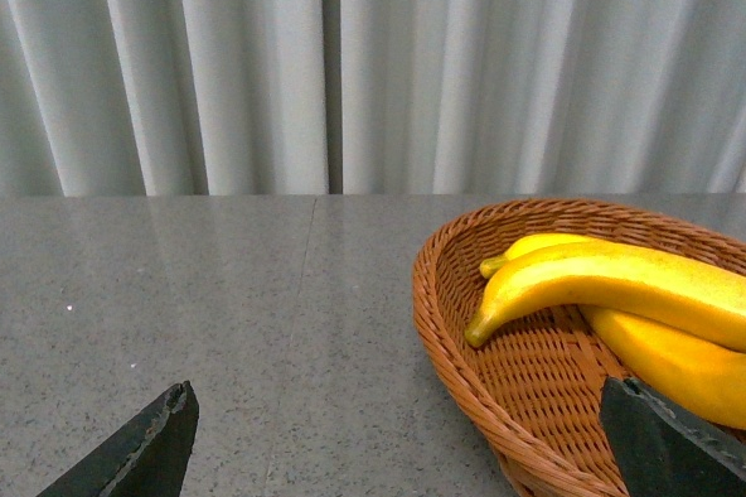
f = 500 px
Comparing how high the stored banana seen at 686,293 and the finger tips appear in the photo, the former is higher.
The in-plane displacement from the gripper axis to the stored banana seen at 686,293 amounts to 7.5 inches to the right and 3.3 inches down.
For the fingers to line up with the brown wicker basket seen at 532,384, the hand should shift 4.3 inches to the right.
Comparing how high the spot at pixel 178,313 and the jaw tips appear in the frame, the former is higher.
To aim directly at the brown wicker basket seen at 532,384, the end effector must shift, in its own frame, down.
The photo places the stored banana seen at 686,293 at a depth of 11.4 inches.
